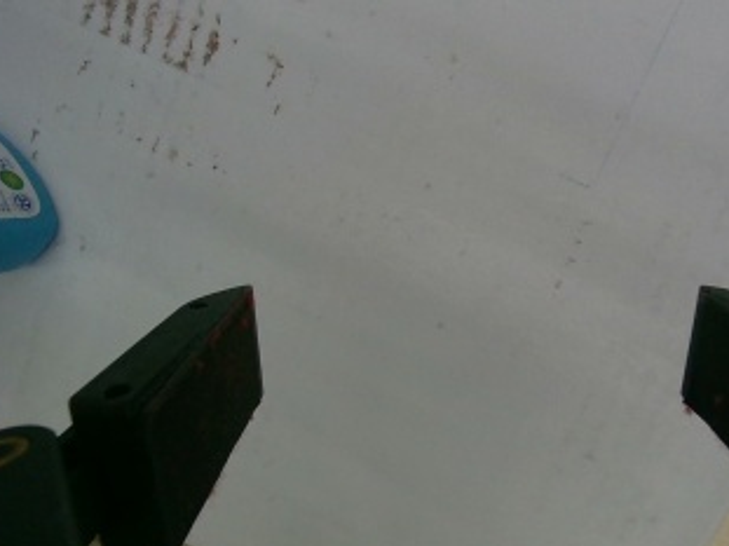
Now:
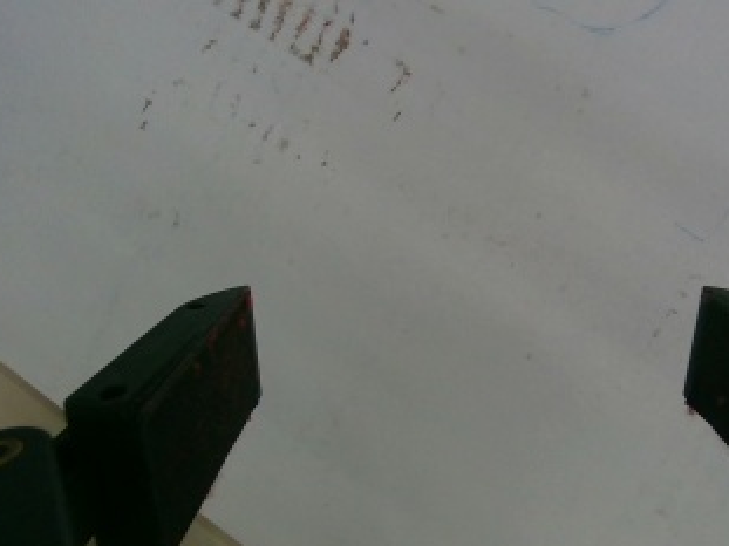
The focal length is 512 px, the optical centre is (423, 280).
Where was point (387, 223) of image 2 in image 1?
[285, 216]
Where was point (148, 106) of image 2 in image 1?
[36, 136]
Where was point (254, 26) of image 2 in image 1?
[124, 41]
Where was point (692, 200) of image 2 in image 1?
[572, 148]
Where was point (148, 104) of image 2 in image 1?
[36, 134]
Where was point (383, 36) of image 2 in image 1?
[250, 32]
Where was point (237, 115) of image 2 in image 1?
[124, 132]
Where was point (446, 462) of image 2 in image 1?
[380, 440]
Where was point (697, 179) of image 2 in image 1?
[574, 127]
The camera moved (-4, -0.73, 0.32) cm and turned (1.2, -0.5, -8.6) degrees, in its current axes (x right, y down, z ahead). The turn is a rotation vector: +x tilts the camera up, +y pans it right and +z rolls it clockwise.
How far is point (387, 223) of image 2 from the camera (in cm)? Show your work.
Match in image 1: (285, 216)
Lens distortion: small
With the camera's turn undone = (285, 216) rotated by (-1.2, 0.5, 8.6) degrees = (300, 207)
Shift in x = 300 - 387 = -87 px
Pixels from centre = 300 - 423 = -123 px
Depth = (focal length × move right - pixels from centre × move ahead) / shift = (512 × (-4) - (-123) × 0.32) / (-87) = (-2048 - (-39.36)) / (-87) = -2008.64 / (-87) = 23.1 cm
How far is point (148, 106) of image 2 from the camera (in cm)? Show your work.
Match in image 1: (36, 136)
Lens distortion: small
With the camera's turn undone = (36, 136) rotated by (-1.2, 0.5, 8.6) degrees = (70, 93)
Shift in x = 70 - 148 = -78 px
Pixels from centre = 70 - 423 = -353 px
Depth = (focal length × move right - pixels from centre × move ahead) / shift = (512 × (-4) - (-353) × 0.32) / (-78) = (-2048 - (-112.96)) / (-78) = -1935.04 / (-78) = 24.8 cm
